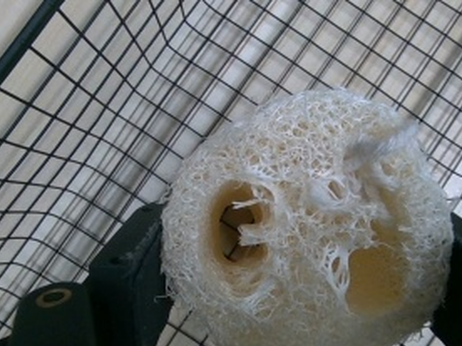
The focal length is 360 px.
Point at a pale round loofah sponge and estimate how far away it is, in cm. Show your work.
Pixel: (308, 238)
Opposite edges: (172, 291), (432, 181)
Apparent size = √((432 - 172)² + (291 - 181)²) = 282 px
Actual size ≈ 6.2 cm
Depth = focal length × actual size / apparent size = 360 × 6.2 / 282 = 7.9 cm
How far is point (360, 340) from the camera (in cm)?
7.8
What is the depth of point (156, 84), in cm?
16.6
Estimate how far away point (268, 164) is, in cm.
7.6
